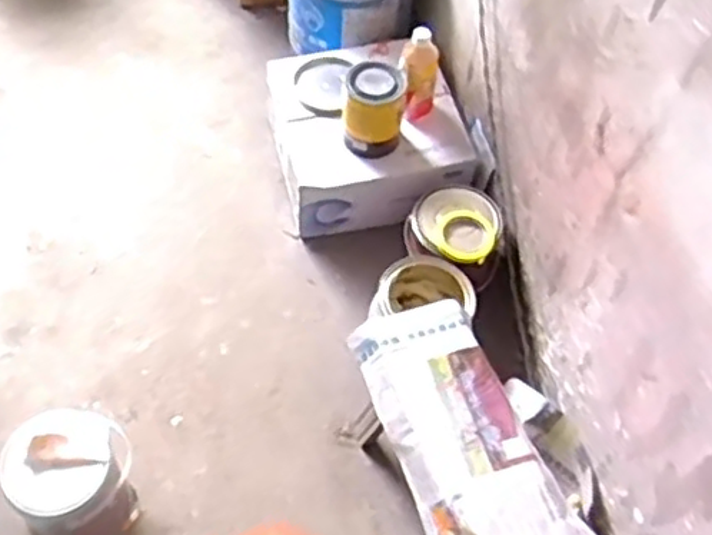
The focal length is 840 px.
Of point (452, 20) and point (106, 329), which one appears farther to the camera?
point (452, 20)

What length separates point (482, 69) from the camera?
1500 millimetres

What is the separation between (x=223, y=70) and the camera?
6.299 feet

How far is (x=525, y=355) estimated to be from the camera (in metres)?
1.47

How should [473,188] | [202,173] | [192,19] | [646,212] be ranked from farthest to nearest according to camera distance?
[192,19] > [202,173] > [473,188] > [646,212]

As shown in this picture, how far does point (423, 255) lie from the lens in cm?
146.5

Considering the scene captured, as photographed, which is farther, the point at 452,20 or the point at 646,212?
the point at 452,20

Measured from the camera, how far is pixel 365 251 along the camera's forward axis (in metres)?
1.60

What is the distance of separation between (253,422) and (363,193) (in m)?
0.46

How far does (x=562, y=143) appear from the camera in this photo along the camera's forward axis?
4.139 ft

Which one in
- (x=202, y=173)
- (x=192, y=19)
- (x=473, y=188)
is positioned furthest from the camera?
(x=192, y=19)

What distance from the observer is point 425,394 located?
1.18 m

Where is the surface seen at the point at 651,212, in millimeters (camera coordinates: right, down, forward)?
(356, -68, 1046)

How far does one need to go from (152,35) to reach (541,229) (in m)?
1.11

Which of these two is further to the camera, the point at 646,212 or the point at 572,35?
the point at 572,35

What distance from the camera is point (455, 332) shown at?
4.055 feet

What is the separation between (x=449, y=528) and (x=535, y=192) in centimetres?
56.2

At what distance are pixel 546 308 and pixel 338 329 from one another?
0.35 m

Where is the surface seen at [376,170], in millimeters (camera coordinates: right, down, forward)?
(35, -176, 1528)

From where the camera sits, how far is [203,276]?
1.55 m

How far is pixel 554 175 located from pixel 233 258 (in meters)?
0.61

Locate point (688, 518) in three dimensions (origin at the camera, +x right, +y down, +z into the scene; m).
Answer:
(0.413, 0.313, 1.085)

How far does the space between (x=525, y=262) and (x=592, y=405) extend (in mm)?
281
